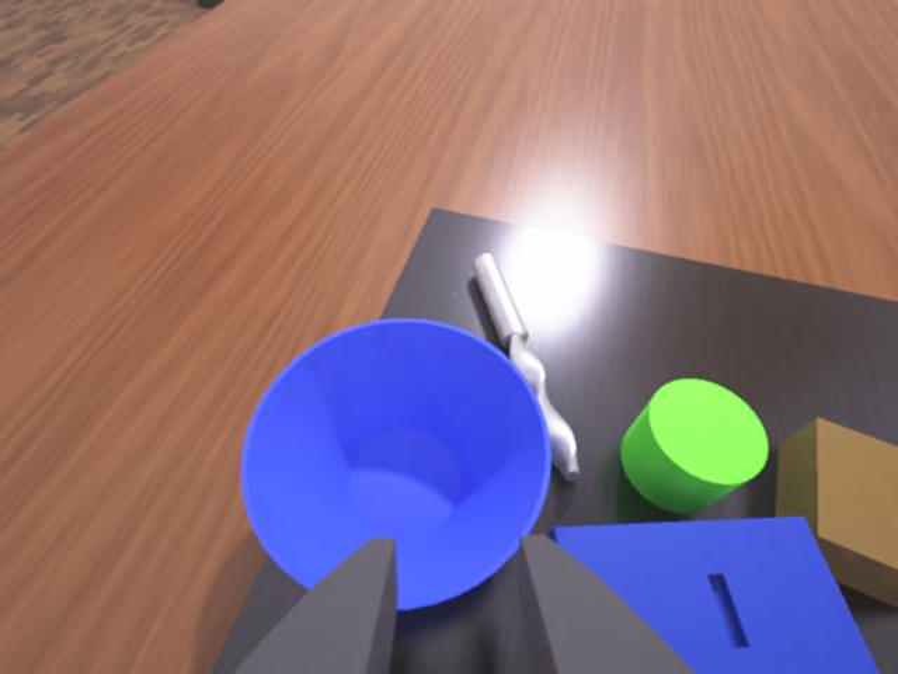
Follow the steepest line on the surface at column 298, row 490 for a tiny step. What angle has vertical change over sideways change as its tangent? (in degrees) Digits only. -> 57
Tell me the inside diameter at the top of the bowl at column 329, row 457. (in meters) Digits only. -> 0.08
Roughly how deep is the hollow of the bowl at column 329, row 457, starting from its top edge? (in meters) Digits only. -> 0.04
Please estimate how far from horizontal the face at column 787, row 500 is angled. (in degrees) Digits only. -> 90
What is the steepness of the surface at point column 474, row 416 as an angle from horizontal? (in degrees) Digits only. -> 56
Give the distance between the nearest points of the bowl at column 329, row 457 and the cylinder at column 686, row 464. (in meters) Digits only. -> 0.04
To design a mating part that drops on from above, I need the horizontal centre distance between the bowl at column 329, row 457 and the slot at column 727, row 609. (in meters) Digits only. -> 0.09
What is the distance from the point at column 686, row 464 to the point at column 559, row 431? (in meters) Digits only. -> 0.04
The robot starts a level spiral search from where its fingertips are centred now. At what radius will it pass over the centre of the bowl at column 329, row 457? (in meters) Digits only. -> 0.04
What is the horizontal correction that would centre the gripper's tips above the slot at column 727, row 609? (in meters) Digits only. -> 0.07
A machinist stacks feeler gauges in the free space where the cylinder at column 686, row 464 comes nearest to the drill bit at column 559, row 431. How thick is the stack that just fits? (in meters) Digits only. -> 0.02
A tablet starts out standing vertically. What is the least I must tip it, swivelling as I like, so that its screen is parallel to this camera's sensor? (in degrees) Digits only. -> 53
